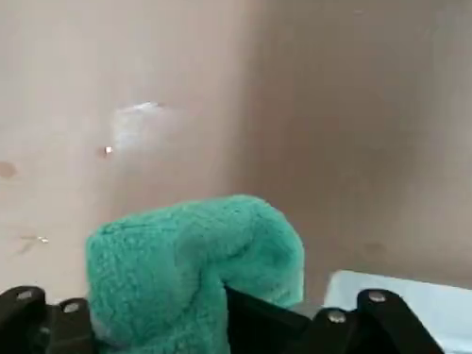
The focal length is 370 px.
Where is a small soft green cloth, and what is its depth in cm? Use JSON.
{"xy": [162, 264], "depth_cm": 10.4}
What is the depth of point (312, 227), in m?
0.39
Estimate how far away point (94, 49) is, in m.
0.34
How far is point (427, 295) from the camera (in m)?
0.38
